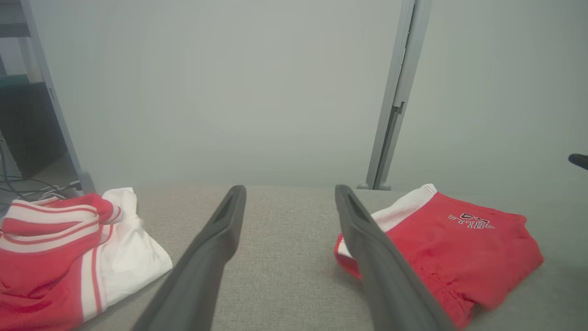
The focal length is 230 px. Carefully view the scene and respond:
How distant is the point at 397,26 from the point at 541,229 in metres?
0.53

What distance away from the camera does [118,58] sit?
580 mm

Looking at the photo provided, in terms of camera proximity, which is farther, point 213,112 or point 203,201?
point 213,112

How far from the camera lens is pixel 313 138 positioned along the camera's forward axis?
0.68 m

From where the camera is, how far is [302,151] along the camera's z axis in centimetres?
69.4

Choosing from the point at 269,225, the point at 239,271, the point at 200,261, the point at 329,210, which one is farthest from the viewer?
the point at 329,210

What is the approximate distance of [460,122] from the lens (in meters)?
0.66

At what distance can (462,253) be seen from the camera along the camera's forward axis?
0.722 ft

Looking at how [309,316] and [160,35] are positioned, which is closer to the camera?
[309,316]

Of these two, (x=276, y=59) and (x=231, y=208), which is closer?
(x=231, y=208)

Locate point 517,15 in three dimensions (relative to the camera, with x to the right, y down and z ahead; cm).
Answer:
(57.1, -41.3, 53.4)

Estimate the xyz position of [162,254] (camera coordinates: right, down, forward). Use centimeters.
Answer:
(-14.9, 8.8, 25.1)

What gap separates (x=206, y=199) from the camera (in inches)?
14.77

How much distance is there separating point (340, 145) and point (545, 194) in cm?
75.7

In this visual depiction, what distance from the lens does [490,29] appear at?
552 millimetres

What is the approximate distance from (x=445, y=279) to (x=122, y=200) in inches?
16.24

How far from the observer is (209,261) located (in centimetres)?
6.5

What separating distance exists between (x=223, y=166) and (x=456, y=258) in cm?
64.2

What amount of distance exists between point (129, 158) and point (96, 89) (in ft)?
0.70

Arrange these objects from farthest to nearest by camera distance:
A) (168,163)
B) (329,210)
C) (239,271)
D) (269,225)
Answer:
(168,163) > (329,210) > (269,225) > (239,271)

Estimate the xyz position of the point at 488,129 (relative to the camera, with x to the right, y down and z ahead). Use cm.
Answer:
(58.5, -14.1, 66.1)

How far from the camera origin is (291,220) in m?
0.33

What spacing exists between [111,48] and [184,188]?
1.593ft
